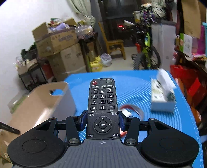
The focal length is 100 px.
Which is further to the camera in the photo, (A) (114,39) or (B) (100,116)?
(A) (114,39)

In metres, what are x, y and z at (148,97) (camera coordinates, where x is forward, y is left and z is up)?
(0.366, -0.185, -0.026)

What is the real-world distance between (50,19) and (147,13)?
1.966m

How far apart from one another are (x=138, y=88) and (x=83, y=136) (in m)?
0.310

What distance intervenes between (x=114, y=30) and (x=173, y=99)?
317.3cm

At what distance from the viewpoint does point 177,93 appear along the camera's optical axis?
337mm

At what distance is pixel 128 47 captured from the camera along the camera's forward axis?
2935 millimetres

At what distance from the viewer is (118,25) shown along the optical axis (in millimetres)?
2583

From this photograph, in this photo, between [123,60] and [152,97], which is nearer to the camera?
[152,97]

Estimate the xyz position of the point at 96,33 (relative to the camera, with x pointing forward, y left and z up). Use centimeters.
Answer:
(164.2, 13.9, 112.7)

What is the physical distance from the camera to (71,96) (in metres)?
0.347

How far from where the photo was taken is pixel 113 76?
55.5 cm

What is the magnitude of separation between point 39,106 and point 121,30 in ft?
10.573

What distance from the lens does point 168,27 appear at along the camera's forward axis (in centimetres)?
89.1

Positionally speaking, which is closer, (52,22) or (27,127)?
(27,127)

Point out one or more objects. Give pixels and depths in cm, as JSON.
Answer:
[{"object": "basket", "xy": [42, 102], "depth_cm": 40.1}, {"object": "black remote control", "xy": [102, 103], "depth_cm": 12.4}, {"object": "mat", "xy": [136, 88], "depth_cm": 43.1}, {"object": "tissue box", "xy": [163, 95], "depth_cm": 27.7}]

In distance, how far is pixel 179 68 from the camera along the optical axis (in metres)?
0.769

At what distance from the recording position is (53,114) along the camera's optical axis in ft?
0.744
